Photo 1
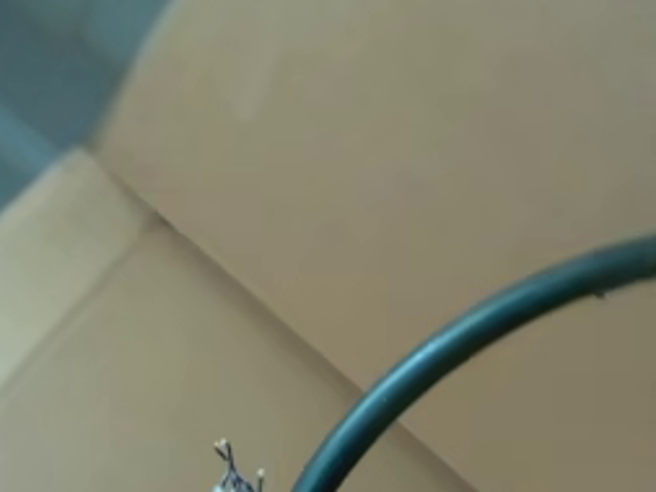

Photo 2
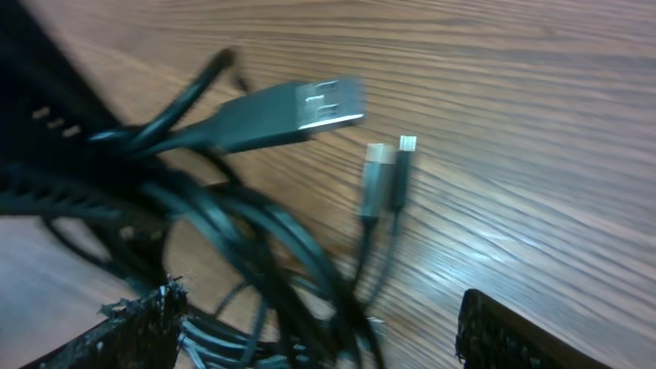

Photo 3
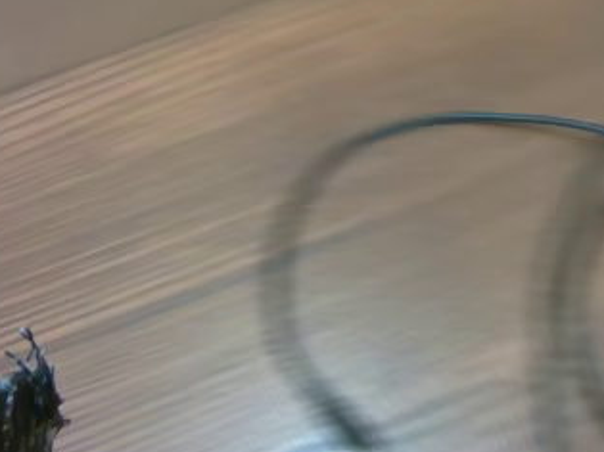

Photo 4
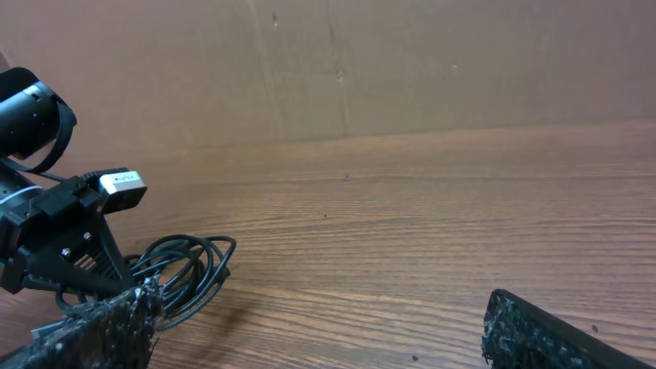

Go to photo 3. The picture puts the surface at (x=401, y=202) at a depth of 29.8 centimetres.
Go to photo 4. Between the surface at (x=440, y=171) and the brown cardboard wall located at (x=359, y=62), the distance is 23.8 centimetres.
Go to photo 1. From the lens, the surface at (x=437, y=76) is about 56.2 centimetres away.
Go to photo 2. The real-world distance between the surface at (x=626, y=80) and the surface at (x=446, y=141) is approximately 11.6 centimetres.
